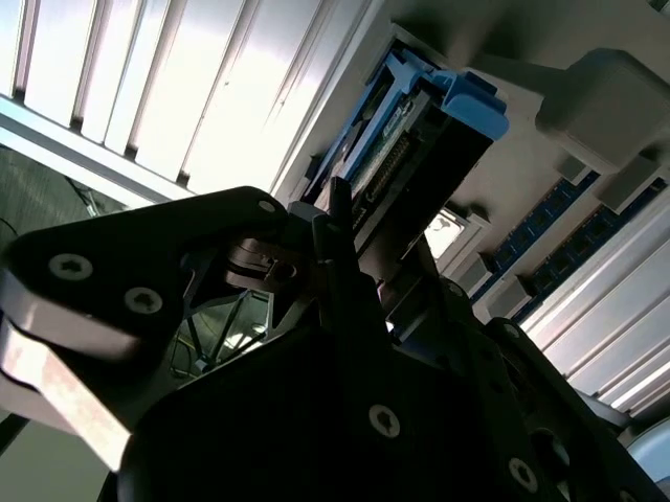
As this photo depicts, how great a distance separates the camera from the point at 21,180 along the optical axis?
122.1 cm

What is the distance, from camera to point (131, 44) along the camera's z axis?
0.848 feet

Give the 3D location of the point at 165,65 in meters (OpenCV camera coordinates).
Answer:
(-0.108, -0.118, 0.263)

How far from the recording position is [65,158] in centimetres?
29.6

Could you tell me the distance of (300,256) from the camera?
10.8cm

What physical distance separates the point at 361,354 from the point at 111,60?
0.911 feet

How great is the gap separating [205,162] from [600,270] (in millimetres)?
304

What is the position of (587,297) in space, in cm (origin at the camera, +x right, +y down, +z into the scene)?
(20.0, 3.8, 32.4)

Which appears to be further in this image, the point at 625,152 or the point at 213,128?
the point at 213,128

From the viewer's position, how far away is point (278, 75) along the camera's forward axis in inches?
10.30

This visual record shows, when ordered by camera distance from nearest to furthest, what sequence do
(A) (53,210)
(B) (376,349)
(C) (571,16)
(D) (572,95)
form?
1. (B) (376,349)
2. (D) (572,95)
3. (C) (571,16)
4. (A) (53,210)

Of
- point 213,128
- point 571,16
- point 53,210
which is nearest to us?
point 571,16

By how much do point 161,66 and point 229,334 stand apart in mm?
1294

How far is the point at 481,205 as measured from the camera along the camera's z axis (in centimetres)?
28.4

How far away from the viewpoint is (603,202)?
0.883 ft

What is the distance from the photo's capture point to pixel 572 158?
0.262 meters

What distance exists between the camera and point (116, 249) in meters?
0.076

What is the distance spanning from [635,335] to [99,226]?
39.8cm

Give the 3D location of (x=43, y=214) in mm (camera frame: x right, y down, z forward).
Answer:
(-904, -106, 1276)

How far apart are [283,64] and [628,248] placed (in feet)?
0.908

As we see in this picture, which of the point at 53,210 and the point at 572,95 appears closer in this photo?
the point at 572,95

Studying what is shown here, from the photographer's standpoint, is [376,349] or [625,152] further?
[625,152]

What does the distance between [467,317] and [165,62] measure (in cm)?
24.8
